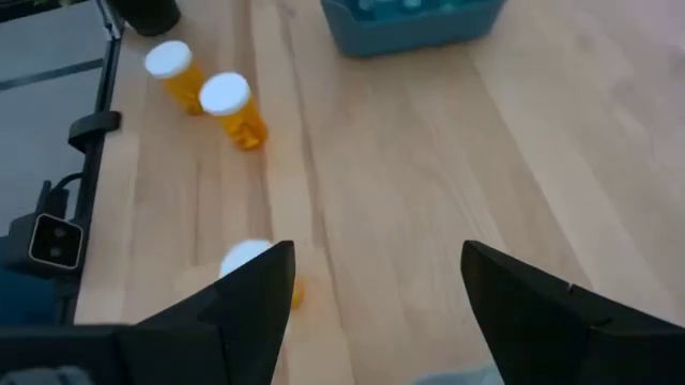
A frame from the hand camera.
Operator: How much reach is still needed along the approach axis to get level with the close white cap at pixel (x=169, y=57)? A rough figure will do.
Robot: Still 27 centimetres.
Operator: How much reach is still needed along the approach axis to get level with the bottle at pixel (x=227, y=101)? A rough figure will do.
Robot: Still 21 centimetres.
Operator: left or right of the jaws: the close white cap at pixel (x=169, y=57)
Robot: The answer is left.
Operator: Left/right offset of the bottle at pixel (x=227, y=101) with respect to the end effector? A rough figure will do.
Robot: Probably 11 centimetres left.
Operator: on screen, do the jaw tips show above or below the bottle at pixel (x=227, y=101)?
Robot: In the 2D image, the jaw tips are below the bottle at pixel (x=227, y=101).
